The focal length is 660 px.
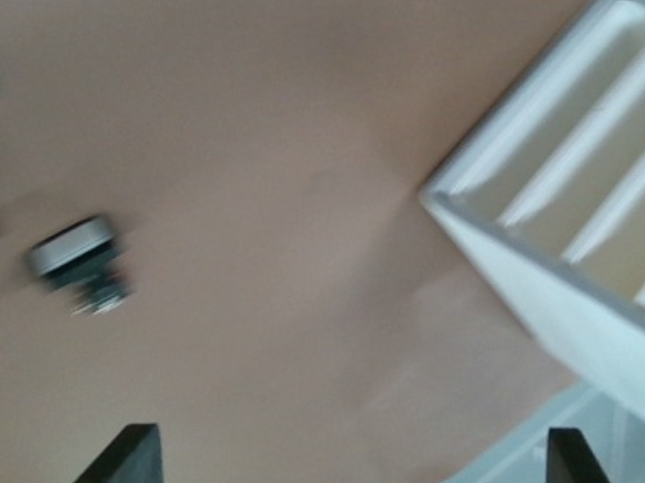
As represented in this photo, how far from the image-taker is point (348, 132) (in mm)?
519

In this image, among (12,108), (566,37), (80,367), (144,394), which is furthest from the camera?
(566,37)

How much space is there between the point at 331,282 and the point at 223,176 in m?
0.155

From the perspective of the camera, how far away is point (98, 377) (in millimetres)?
512

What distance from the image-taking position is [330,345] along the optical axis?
0.622 metres

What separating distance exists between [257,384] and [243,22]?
12.48 inches

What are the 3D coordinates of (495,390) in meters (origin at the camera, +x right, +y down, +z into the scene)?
(0.219, 0.189, 0.816)

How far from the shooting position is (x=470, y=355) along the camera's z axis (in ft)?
2.461

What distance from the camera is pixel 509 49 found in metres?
0.559

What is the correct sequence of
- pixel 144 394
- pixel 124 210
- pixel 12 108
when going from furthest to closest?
pixel 144 394 > pixel 124 210 > pixel 12 108

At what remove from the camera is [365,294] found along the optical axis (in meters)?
0.614

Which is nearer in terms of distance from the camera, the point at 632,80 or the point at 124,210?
the point at 124,210

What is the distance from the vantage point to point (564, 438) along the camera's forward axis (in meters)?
0.137

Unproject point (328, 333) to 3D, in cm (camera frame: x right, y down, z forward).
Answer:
(0.7, 8.5, 61.3)

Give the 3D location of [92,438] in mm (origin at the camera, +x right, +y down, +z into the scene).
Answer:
(-178, 153, 536)

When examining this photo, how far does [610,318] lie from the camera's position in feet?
1.465

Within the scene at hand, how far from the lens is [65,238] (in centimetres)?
43.6

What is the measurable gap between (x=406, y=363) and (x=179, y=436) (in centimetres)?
24.1

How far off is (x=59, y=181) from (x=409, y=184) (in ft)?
0.931

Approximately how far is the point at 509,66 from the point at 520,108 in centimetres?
3.9

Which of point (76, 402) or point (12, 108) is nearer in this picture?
point (12, 108)

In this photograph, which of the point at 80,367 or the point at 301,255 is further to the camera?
the point at 301,255

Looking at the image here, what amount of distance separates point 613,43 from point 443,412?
456 mm
